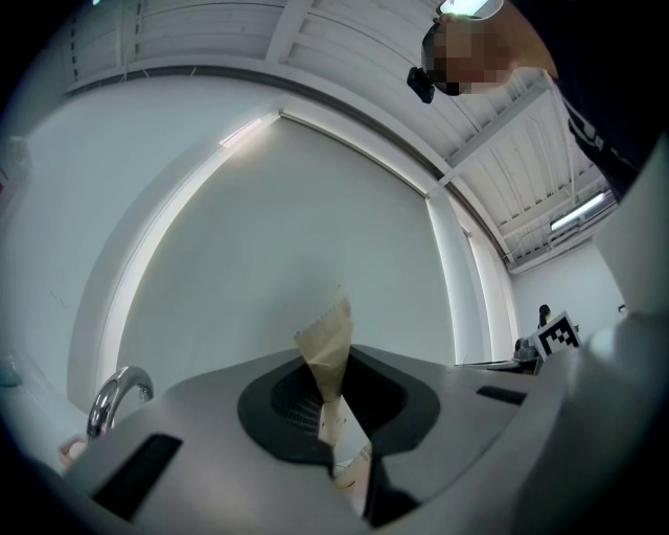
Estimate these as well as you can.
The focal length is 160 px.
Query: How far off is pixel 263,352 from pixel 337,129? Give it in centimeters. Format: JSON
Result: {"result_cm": 149.4}
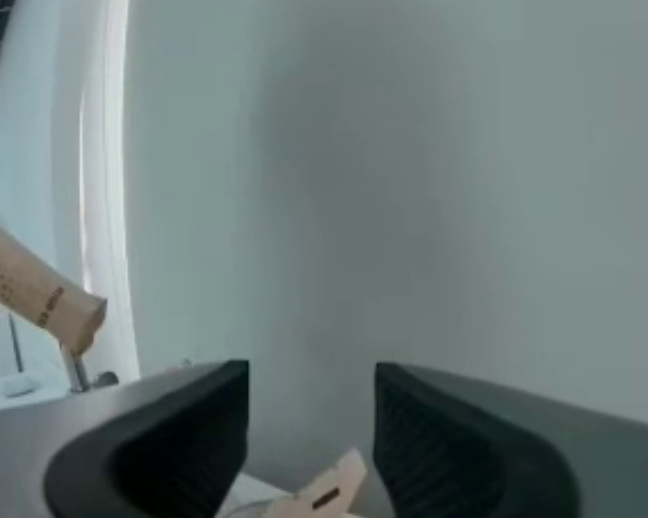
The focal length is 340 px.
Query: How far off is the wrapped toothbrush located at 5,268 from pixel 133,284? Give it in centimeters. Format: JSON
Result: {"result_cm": 53.8}
